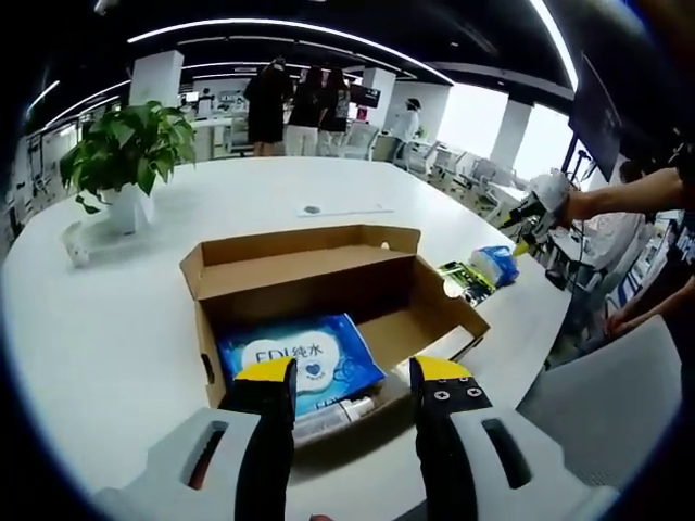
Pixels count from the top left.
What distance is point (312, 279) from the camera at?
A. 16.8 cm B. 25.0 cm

B

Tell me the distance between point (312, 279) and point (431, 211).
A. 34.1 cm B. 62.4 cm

B

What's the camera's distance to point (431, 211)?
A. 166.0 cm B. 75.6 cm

B

